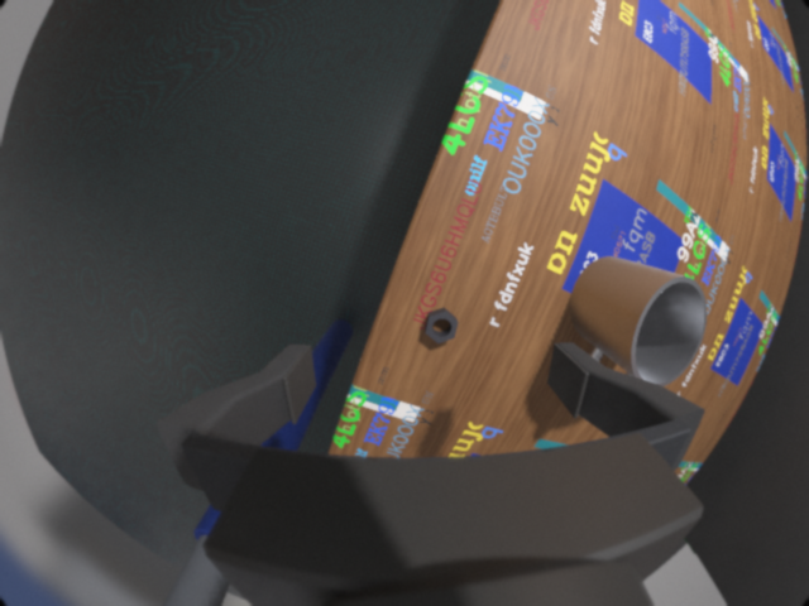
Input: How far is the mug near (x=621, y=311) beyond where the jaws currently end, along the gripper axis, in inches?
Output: Roughly 1.1 inches ahead of the tips.
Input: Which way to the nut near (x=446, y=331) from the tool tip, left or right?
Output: The nut near (x=446, y=331)? right.
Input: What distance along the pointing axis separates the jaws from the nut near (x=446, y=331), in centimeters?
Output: Something like 8.3 centimeters.
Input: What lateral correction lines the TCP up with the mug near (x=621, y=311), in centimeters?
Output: Approximately 10.6 centimeters to the right.
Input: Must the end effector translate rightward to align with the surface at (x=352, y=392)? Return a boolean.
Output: False
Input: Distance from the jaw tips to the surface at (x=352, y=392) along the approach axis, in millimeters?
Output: 88 millimeters more.
